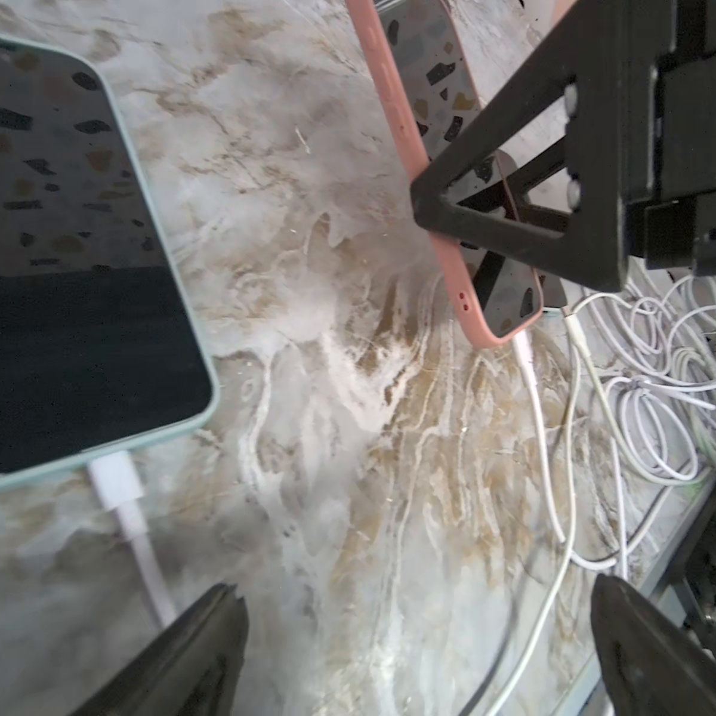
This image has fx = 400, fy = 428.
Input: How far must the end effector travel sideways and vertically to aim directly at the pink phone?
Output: 4 millimeters left, 129 millimeters up.
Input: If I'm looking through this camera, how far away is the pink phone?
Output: 160 millimeters.
